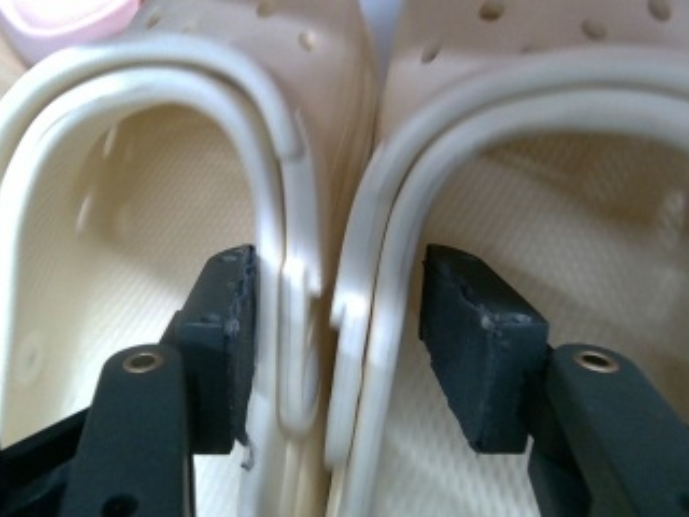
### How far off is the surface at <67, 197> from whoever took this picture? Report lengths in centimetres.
12.7

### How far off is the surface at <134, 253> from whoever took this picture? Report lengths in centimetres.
15.9

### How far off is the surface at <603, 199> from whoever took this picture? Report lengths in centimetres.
14.1

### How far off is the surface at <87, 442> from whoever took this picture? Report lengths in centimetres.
5.1

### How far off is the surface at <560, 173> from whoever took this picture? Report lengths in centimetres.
14.8

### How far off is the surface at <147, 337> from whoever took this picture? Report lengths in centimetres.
15.5

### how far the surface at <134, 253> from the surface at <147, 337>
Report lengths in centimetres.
3.0

